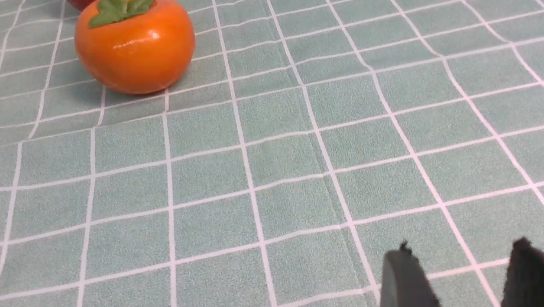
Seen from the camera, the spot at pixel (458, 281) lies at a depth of 25 cm.
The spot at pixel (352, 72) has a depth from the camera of 38 cm.
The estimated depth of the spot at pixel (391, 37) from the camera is 41 cm.
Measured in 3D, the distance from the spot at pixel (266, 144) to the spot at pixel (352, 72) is 9 cm.
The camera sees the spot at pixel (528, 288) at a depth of 10 cm.
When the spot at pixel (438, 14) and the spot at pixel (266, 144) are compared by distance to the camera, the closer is the spot at pixel (266, 144).
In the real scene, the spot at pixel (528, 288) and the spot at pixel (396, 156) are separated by 21 cm, point to point.
